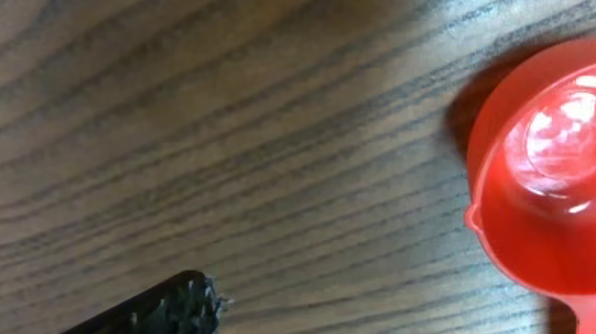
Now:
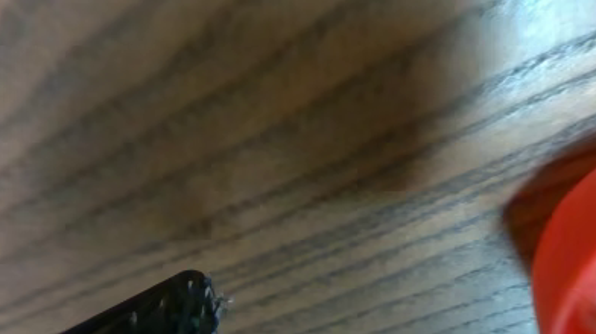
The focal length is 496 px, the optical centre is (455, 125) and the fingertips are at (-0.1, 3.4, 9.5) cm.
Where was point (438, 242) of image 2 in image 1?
[393, 139]
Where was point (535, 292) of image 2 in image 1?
[468, 170]
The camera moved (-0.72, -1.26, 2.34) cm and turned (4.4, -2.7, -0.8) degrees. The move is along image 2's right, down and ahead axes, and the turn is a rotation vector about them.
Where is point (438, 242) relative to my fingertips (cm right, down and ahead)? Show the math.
Match in image 1: (393, 139)
Lens distortion: small
Corrected for the turn = (393, 139) rotated by (-4.4, 2.7, 0.8) degrees = (416, 176)
Parallax in y = 176 - 242 = -66 px
Pixels from centre = 176 - 125 = 51 px
Depth = (focal length * move down - pixels from centre * move ahead) / parallax = (496 * (-1.26) - 51 * 2.34) / (-66) = (-624.96 - 119.34) / (-66) = -744.3 / (-66) = 11.3 cm
Right of the camera = (x - centre x) * depth / focal length = (438 - 455) * 11.3 / 496 = -0.4 cm
Down from the camera = (y - centre y) * depth / focal length = (242 - 125) * 11.3 / 496 = 2.7 cm
Offset = (right, down, depth) - fingertips = (-0.4, 2.7, 11.3) - (-0.1, 3.4, 9.5) = (-0.3, -0.7, 1.8) cm
Between the fingers? no
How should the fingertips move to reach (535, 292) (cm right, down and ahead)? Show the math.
Match in image 1: (468, 170)
Lens distortion: small
Corrected for the turn = (468, 170) rotated by (-4.4, 2.7, 0.8) degrees = (491, 209)
Parallax in y = 209 - 292 = -83 px
Pixels from centre = 209 - 125 = 84 px
Depth = (focal length * move down - pixels from centre * move ahead) / parallax = (496 * (-1.26) - 84 * 2.34) / (-83) = (-624.96 - 196.56) / (-83) = -821.52 / (-83) = 9.9 cm
Right of the camera = (x - centre x) * depth / focal length = (535 - 455) * 9.9 / 496 = 1.6 cm
Down from the camera = (y - centre y) * depth / focal length = (292 - 125) * 9.9 / 496 = 3.3 cm
Offset = (right, down, depth) - fingertips = (1.6, 3.3, 9.9) - (-0.1, 3.4, 9.5) = (1.7, -0.1, 0.4) cm
Between the fingers? yes
